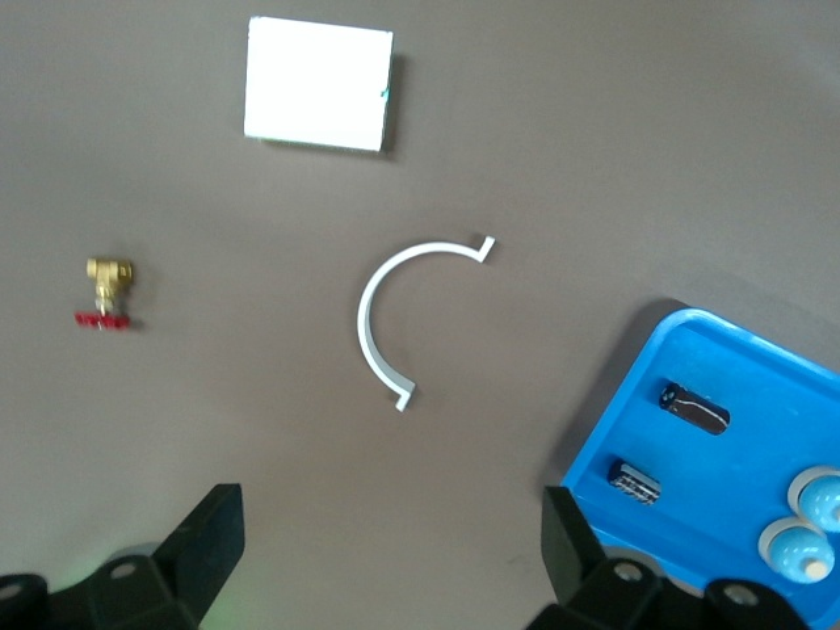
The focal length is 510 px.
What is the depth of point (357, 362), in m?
0.550
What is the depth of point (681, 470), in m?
0.546
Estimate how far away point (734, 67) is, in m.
0.461
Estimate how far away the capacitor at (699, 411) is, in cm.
48.2
